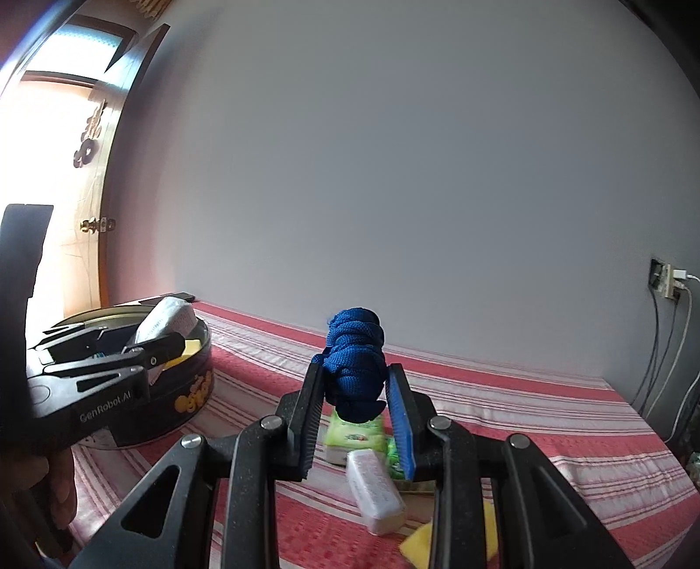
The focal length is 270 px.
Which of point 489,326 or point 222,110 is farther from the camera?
point 222,110

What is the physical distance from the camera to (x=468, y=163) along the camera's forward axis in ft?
1.385

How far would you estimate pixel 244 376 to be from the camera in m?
0.337

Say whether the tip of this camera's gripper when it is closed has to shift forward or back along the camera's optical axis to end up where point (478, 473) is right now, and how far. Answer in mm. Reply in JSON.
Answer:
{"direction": "back", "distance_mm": 76}

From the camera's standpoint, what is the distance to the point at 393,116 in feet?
1.443

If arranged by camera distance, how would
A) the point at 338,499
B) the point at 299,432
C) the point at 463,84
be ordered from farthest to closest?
1. the point at 463,84
2. the point at 338,499
3. the point at 299,432

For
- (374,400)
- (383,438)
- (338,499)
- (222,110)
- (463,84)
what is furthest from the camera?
(222,110)

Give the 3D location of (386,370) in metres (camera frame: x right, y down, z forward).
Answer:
(0.015, 0.031, 0.118)

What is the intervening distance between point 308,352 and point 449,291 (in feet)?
0.908

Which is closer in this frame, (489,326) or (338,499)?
(338,499)

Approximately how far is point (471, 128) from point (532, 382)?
486mm

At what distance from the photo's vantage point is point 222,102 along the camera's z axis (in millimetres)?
540

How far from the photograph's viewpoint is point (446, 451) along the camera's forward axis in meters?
0.063

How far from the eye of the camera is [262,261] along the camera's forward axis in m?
0.582

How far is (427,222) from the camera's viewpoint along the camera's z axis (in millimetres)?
468

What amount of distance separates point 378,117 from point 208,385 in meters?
0.545

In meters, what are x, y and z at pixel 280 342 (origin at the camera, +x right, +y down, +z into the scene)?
(-0.130, 0.074, 0.467)

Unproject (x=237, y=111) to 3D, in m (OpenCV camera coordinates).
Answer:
(-0.305, -0.502, 0.532)

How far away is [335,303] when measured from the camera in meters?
0.549

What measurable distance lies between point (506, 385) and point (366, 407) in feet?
1.247

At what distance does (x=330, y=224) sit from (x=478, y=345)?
14.85 inches

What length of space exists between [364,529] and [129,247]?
111.0cm

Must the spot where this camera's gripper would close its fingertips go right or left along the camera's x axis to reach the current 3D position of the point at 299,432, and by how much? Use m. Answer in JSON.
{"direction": "left", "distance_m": 0.017}

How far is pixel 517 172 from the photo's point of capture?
397 millimetres

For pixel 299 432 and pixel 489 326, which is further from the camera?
pixel 489 326

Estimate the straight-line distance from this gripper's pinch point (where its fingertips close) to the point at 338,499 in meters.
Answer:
0.128

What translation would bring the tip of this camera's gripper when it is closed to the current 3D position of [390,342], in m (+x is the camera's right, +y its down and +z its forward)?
(0.072, 0.046, 0.401)
